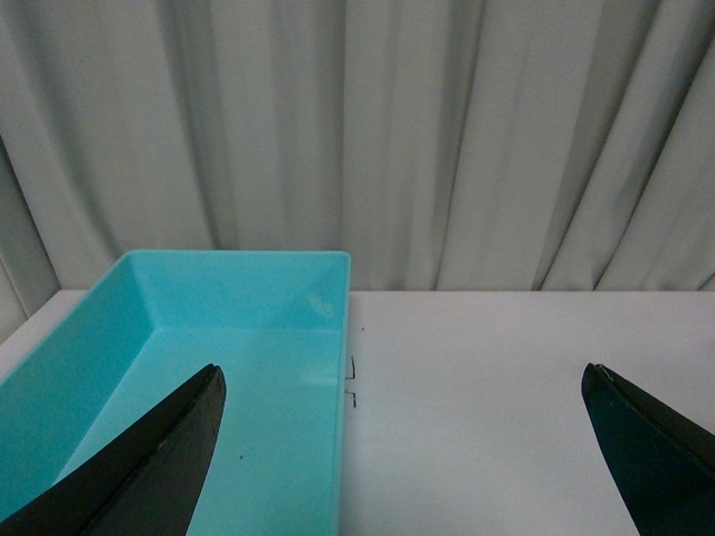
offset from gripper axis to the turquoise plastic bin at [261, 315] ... left 0.117 metres, down 0.226 metres
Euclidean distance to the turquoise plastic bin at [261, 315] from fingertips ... 0.425 metres
